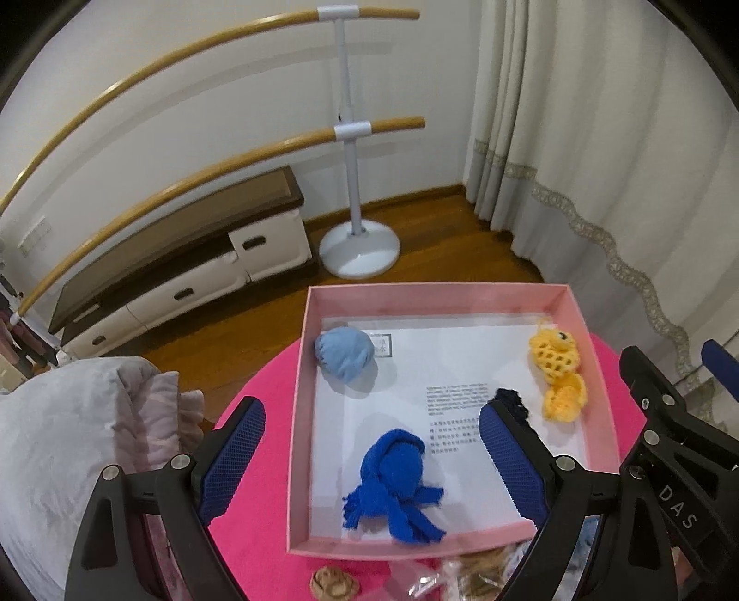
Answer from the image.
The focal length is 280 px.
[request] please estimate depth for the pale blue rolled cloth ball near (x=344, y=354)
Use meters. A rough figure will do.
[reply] 0.25
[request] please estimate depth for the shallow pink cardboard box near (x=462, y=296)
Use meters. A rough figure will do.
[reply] 0.28
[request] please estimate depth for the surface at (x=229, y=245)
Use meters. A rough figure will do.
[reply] 1.01
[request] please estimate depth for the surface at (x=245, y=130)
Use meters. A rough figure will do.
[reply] 0.89
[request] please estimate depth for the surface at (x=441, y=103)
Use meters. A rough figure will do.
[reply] 1.09
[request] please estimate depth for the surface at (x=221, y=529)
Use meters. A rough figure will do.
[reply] 0.19
